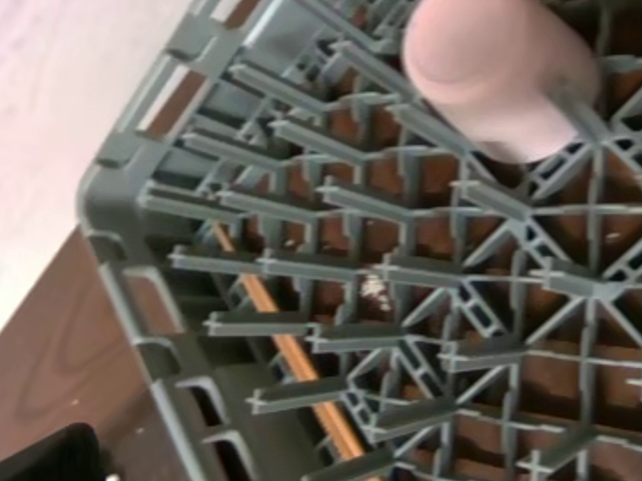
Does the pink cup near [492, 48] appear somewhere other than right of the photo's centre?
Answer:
no
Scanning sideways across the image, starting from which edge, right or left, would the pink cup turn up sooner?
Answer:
right
